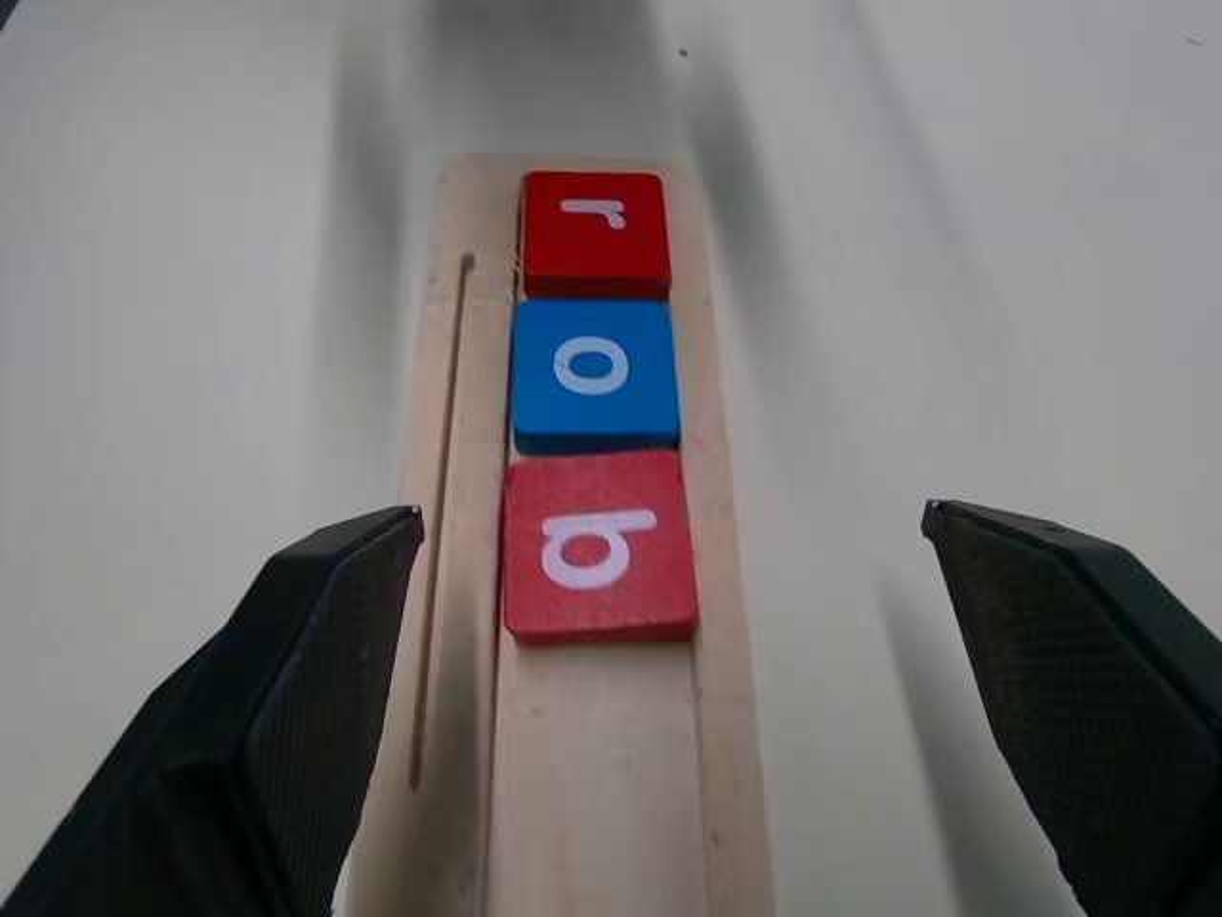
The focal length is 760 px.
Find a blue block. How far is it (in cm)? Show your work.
Position in the image: (596, 390)
Edge pixels: (512, 377), (674, 377)
Size in pixels = 674 - 512 = 162 px
Actual size ≈ 2.7 cm
Depth = focal length · actual size / size in pixels = 760 · 2.7 / 162 = 12.7 cm
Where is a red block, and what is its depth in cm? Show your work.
Position in the image: (596, 549)
Edge pixels: (503, 549), (690, 544)
Size in pixels = √((690 - 503)² + (549 - 544)²) = 187 px
Actual size ≈ 2.8 cm
Depth = focal length · actual size / size in pixels = 760 · 2.8 / 187 = 11.4 cm
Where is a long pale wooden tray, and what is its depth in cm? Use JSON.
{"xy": [554, 782], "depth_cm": 10.7}
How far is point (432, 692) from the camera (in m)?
0.111
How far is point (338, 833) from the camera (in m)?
0.073
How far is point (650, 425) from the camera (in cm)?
12.4
